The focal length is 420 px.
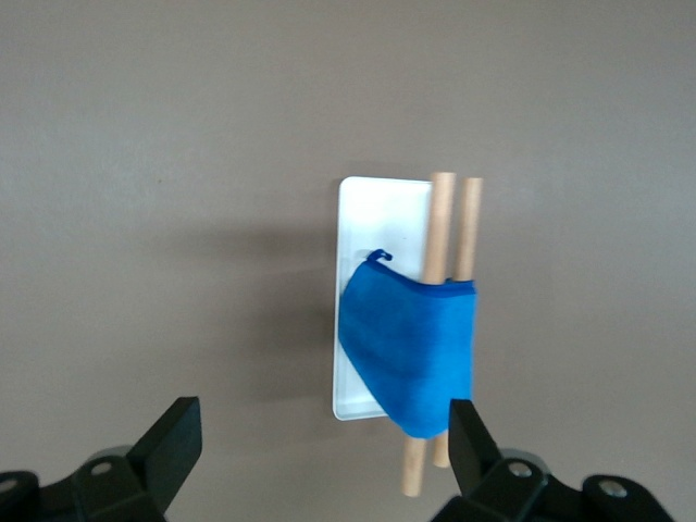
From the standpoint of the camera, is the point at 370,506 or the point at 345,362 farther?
the point at 370,506

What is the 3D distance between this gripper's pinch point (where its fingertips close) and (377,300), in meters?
0.184

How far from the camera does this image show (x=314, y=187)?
39.9 cm

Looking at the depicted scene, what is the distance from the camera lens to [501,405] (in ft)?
1.621

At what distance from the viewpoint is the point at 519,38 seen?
0.439 meters

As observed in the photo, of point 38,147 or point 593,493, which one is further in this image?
point 38,147

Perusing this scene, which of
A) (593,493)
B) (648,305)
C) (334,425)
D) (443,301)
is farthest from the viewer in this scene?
(648,305)

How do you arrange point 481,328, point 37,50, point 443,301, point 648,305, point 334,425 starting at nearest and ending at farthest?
point 443,301
point 37,50
point 334,425
point 481,328
point 648,305

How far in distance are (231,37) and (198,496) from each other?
42.6cm

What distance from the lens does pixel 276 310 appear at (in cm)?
40.4

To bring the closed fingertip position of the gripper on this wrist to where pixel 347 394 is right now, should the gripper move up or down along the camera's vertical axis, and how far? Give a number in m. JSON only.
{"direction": "down", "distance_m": 0.068}

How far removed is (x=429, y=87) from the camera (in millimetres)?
418

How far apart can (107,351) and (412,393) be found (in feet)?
0.870

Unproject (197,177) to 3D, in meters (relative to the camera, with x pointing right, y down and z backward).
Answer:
(-0.135, -0.077, -0.369)

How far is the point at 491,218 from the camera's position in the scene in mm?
458

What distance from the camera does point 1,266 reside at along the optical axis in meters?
0.335

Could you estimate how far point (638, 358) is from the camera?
54.8 centimetres

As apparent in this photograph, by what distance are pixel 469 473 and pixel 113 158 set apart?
357mm

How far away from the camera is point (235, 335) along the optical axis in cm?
39.6

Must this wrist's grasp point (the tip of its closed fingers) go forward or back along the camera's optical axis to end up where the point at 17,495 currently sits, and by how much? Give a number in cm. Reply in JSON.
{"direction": "back", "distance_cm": 6.8}

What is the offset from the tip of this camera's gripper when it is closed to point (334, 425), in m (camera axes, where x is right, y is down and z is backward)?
(-0.007, 0.104, -0.272)

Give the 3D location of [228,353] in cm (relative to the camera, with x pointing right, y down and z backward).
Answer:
(-11.5, 8.3, -39.6)

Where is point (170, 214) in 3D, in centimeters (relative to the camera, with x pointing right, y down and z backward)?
(-15.8, -4.4, -36.6)

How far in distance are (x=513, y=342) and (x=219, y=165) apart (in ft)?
1.218

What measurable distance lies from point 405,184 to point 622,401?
0.421 m

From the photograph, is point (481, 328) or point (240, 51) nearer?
point (240, 51)

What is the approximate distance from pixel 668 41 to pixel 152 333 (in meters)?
0.652
